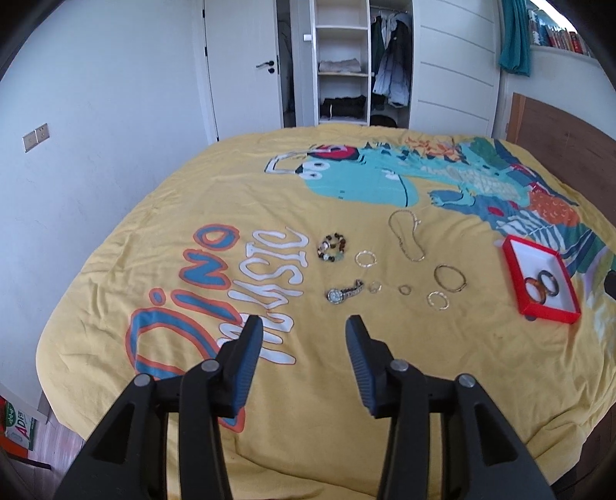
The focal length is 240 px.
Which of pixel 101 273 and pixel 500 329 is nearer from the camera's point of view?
pixel 500 329

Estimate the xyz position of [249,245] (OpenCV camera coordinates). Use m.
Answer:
(-0.107, -0.027, 0.447)

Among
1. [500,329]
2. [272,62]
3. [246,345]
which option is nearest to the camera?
[246,345]

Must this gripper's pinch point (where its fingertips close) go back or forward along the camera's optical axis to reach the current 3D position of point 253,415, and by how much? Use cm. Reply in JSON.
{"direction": "forward", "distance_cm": 9.5}

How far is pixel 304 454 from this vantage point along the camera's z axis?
19.3 cm

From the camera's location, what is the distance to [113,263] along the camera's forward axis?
42.9cm

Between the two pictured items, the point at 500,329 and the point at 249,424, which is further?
the point at 500,329

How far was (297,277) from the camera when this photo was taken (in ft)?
1.284

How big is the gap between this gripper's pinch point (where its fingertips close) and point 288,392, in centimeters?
17.1

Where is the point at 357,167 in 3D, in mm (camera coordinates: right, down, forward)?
(168, -295, 710)

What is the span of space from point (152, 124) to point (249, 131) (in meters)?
0.876

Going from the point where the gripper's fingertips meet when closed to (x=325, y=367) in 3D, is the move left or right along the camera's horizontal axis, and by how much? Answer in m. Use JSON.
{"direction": "right", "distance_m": 0.026}

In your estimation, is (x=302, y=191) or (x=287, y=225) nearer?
(x=287, y=225)

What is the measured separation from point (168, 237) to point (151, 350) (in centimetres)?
29.6

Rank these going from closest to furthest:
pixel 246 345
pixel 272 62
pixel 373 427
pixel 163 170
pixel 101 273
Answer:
pixel 246 345, pixel 373 427, pixel 101 273, pixel 272 62, pixel 163 170

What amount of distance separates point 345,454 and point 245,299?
25.8 centimetres

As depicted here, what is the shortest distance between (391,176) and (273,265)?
1.620 feet

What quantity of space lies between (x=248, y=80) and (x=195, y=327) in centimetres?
199.9

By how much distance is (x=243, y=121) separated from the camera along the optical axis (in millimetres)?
1816

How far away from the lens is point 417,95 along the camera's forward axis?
1.178m

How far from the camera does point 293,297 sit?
35.7 cm

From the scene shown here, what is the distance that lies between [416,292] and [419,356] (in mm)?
120

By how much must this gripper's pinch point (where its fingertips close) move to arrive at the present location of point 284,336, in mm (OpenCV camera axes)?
(-27, 68, 175)

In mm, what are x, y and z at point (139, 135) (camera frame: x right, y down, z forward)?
(-1155, -866, 1183)

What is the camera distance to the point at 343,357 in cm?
28.3

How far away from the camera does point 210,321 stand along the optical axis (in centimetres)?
31.7

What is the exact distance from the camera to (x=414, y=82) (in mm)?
1114
